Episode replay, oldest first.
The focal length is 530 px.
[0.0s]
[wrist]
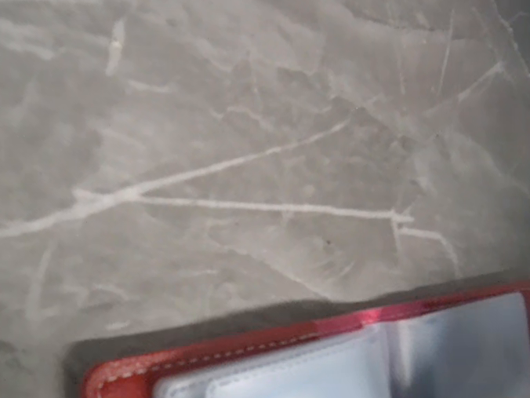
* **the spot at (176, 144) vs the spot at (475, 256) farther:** spot at (475, 256)
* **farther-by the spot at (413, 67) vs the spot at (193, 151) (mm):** 54
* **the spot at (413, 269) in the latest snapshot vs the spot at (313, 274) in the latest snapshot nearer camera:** spot at (313, 274) in the latest snapshot
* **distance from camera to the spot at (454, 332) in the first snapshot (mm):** 156
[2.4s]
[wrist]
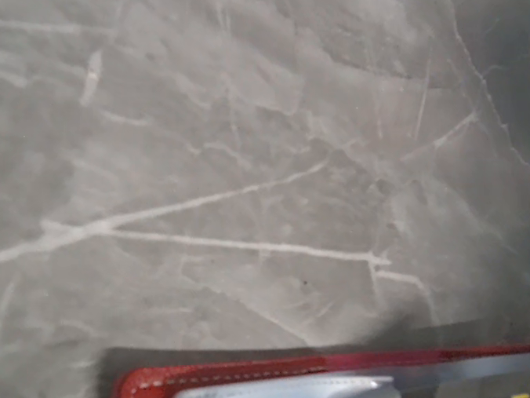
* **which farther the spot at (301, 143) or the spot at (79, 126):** spot at (301, 143)
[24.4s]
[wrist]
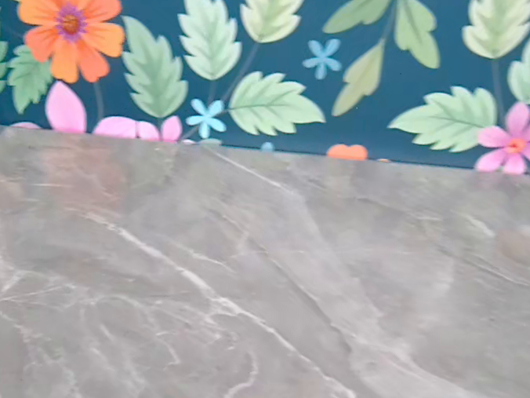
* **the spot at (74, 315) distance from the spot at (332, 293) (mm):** 147
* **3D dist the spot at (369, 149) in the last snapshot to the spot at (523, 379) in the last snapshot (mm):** 237
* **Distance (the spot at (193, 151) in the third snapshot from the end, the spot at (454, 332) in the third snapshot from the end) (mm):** 93
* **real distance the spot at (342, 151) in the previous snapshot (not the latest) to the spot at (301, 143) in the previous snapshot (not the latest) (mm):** 14
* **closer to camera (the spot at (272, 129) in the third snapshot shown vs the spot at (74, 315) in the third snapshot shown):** spot at (74, 315) in the third snapshot shown
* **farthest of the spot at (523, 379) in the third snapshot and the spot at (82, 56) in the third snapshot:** spot at (82, 56) in the third snapshot
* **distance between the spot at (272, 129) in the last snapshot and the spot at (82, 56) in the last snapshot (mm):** 169
